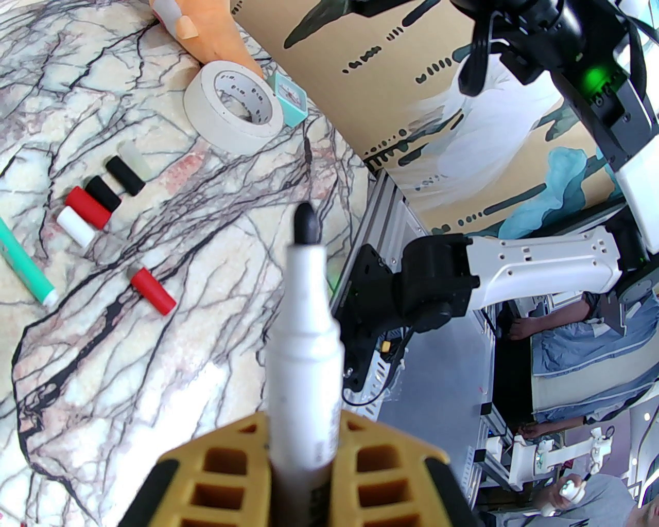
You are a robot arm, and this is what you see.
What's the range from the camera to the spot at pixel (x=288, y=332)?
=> 0.056 meters
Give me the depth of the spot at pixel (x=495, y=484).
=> 0.604 meters
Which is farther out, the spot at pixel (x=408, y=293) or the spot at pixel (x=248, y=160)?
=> The spot at pixel (x=248, y=160)
